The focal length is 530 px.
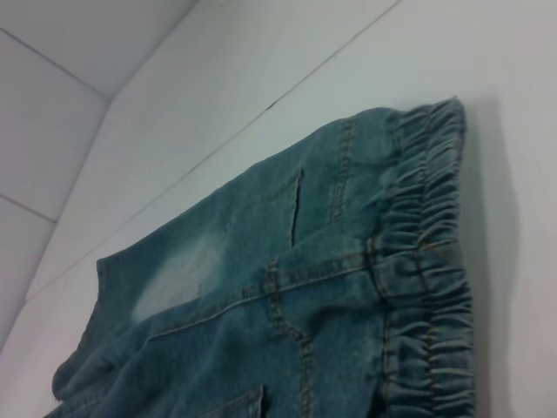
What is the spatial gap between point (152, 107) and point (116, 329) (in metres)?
0.522

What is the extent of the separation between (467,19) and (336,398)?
0.267m

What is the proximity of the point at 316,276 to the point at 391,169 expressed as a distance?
0.269ft

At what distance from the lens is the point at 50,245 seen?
1063 mm

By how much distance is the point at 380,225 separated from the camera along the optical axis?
0.281m

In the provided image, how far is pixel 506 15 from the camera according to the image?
336mm

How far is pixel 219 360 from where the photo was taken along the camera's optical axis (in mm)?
339

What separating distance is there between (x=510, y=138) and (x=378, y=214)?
0.263ft

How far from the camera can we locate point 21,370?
0.778 metres

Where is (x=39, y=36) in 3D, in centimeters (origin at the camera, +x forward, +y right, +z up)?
(118.4, -54.3, 39.0)

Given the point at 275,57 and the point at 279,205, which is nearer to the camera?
the point at 279,205

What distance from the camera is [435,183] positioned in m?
0.272

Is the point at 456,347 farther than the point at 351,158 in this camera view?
No

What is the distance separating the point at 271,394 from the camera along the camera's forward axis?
0.305 metres

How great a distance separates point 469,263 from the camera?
0.861 feet

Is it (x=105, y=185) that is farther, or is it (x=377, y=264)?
(x=105, y=185)

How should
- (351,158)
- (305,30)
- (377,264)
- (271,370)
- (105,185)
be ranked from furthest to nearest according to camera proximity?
(105,185) > (305,30) > (351,158) > (271,370) > (377,264)

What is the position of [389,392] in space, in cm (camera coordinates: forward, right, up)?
(24.2, 4.8, -8.3)

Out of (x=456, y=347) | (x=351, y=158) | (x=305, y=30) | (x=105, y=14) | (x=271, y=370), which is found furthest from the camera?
(x=105, y=14)

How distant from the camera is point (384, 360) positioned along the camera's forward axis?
251mm

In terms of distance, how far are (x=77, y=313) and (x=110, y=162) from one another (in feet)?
1.267

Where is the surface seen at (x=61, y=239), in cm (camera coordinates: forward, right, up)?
(101.2, -42.3, -5.3)

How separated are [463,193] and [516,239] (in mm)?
47
